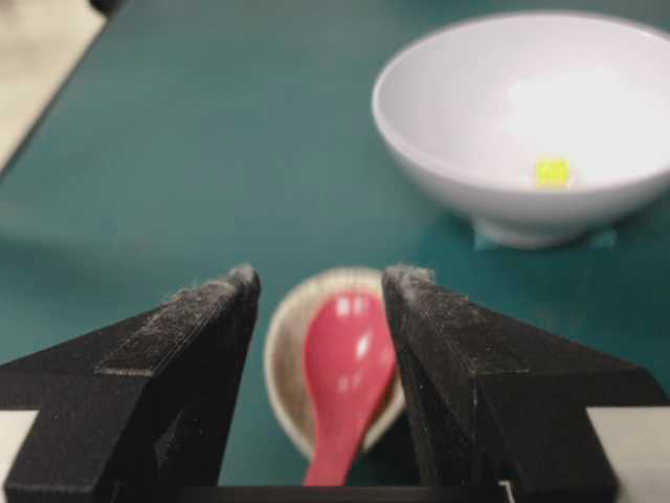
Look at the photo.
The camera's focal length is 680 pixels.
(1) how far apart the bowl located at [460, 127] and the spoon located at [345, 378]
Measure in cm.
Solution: 17cm
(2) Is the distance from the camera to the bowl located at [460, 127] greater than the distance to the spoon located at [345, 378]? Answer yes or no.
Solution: yes
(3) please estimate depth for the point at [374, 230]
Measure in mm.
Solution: 359mm
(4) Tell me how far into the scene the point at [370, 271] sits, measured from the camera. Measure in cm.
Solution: 34cm
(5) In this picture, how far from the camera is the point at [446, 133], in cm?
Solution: 36cm
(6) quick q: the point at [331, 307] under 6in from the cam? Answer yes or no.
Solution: no
